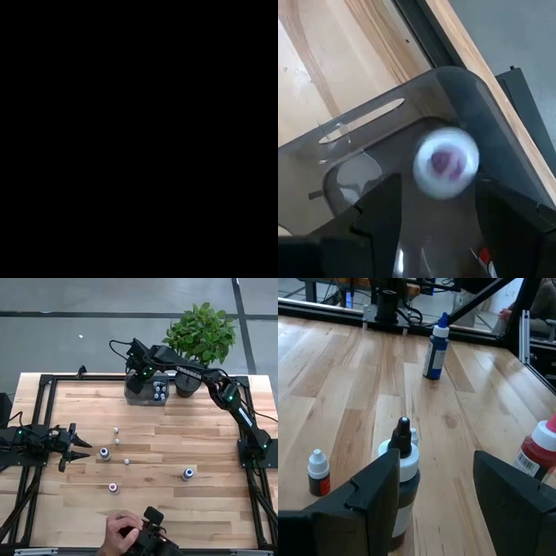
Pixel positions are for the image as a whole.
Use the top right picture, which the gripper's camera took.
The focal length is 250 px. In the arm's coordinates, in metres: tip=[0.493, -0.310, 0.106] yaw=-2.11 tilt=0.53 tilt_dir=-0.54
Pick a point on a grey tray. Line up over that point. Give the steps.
Grey tray: at (290, 178)
Going straight down, the gripper lands at: (429, 183)
Error right in the picture ≈ -0.093 m
Error up in the picture ≈ 0.003 m
Picture right, in the arm's axes = (cos(yaw), sin(yaw)) = (cos(-2.11), sin(-2.11)) = (-0.513, -0.858)
Picture up, in the arm's axes = (-sin(yaw), cos(yaw)) = (0.858, -0.513)
Move = error right × picture right + error up × picture up = -0.093 × (-0.513, -0.858) + 0.003 × (0.858, -0.513) = (0.050, 0.078) m
Goal = tip + move = (0.493, -0.310) + (0.050, 0.078) = (0.543, -0.232) m
Distance to move = √(0.050² + 0.078²) = 0.093 m
Lined up already (within 0.02 m)? 0.093 ≥ 0.02, so no
